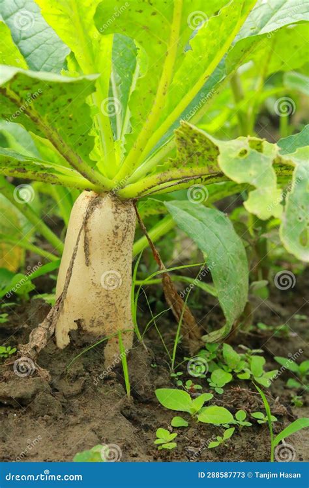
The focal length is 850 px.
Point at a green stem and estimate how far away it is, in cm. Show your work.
Position in the image: (170, 180)
Endpoints: (117, 192), (221, 172)
Apparent span = √((221 − 117)² + (192 − 172)²) = 106 px
True span ≈ 9.0 cm
Depth = focal length × true span / apparent span = 850 × 9.0 / 106 = 72.2 cm
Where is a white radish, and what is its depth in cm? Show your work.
Position in the image: (97, 272)
Endpoints: (101, 195), (105, 363)
Apparent span = √((105 − 101)² + (363 − 195)²) = 168 px
True span ≈ 14.8 cm
Depth = focal length × true span / apparent span = 850 × 14.8 / 168 = 74.9 cm
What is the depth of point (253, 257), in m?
0.963
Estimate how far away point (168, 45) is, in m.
0.701
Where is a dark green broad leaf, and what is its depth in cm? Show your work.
Position in the image: (218, 257)
Endpoints: (195, 203), (238, 315)
Apparent span = √((238 − 195)² + (315 − 203)²) = 120 px
True span ≈ 10.9 cm
Depth = focal length × true span / apparent span = 850 × 10.9 / 120 = 77.2 cm
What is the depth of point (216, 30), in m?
0.710
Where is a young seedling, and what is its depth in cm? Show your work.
Position in the image: (181, 400)
Endpoints: (156, 395), (210, 399)
Apparent span = √((210 − 156)² + (399 − 395)²) = 54 px
True span ≈ 4.5 cm
Depth = focal length × true span / apparent span = 850 × 4.5 / 54 = 70.8 cm
